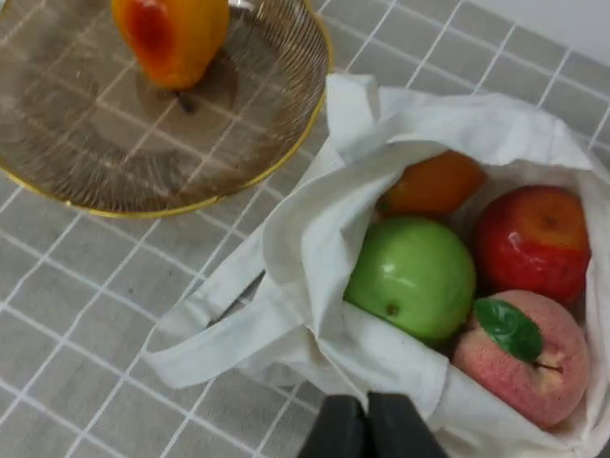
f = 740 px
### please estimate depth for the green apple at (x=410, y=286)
approximately 0.396 m

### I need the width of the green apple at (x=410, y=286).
approximately 0.067 m

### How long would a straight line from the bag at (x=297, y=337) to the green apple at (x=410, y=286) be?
approximately 0.067 m

